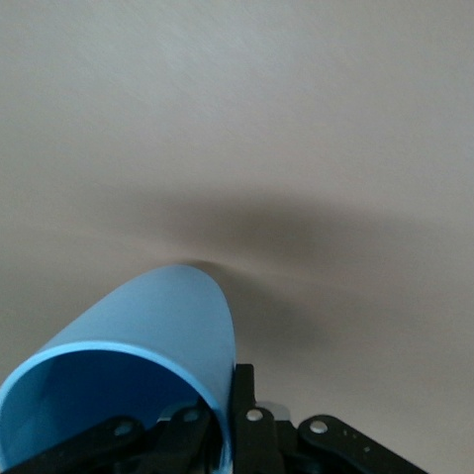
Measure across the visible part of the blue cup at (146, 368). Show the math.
Physical size ≈ 6.8 cm
Endpoints: (19, 366), (232, 370)
Apparent size = √((232 − 19)² + (370 − 366)²) = 213 px
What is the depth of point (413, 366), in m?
0.291
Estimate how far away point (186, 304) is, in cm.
15.3
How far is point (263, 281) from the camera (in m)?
0.261
